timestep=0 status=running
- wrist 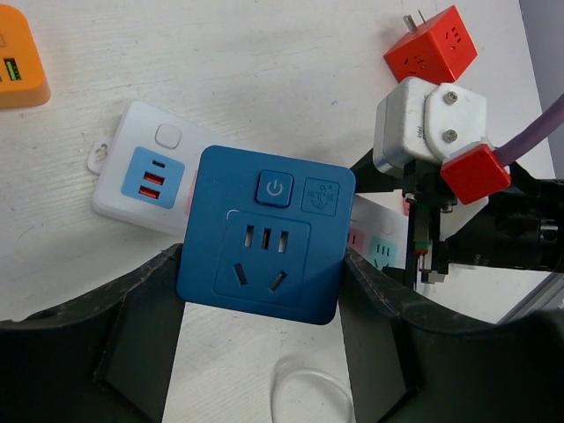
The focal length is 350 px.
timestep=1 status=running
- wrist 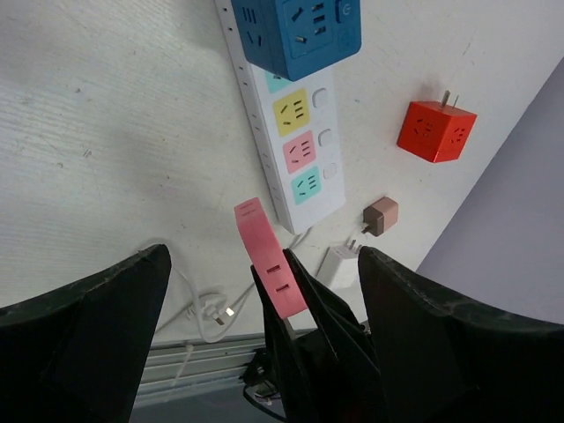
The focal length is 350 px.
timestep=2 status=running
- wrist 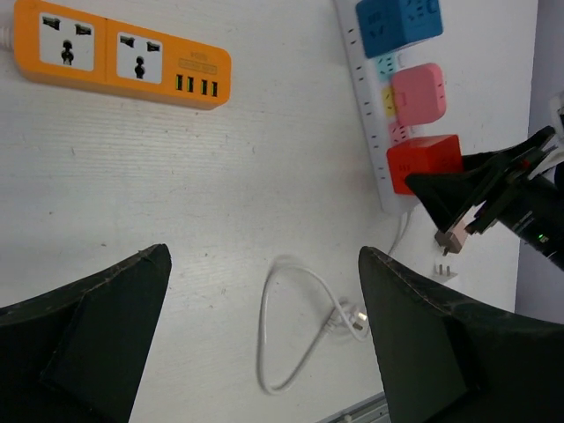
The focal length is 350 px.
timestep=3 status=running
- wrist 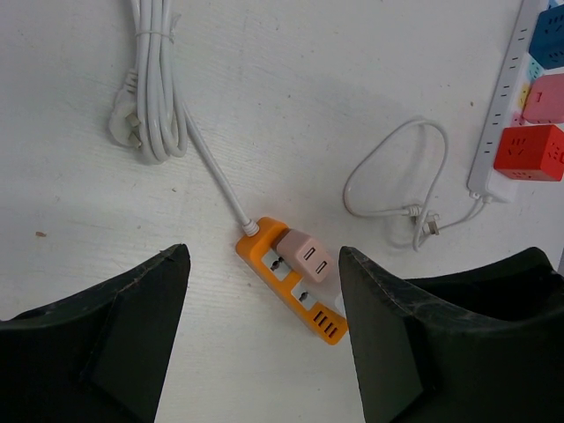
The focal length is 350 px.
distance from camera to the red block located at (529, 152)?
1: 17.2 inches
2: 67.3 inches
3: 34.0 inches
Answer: 1: 17.2 inches
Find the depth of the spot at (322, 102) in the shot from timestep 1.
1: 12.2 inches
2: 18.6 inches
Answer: 1: 12.2 inches
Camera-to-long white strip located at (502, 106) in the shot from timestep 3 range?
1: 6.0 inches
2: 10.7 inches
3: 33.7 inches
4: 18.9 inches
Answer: 4: 18.9 inches
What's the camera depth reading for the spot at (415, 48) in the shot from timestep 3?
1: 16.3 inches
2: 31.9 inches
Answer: 1: 16.3 inches
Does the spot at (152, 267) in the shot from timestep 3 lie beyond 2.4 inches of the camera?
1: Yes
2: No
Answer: 1: Yes
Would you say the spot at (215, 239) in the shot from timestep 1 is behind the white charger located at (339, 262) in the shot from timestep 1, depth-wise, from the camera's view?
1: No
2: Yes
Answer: 1: No
